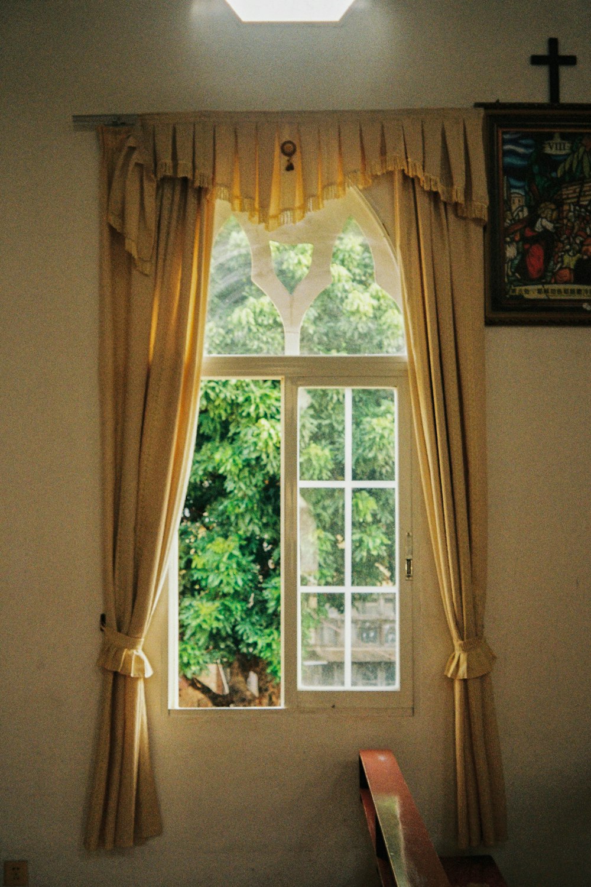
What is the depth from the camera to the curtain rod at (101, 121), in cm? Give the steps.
Edge pixels: (72, 122), (137, 121)
Real size parallel to the image plane ≈ 26.7 cm
Size in pixels = √((137 − 72)² + (122 − 121)²) = 65 px
Focal length ≈ 740 px
Distance = focal length × real size ÷ size in pixels = 740 × 26.7 ÷ 65 = 304.0 cm
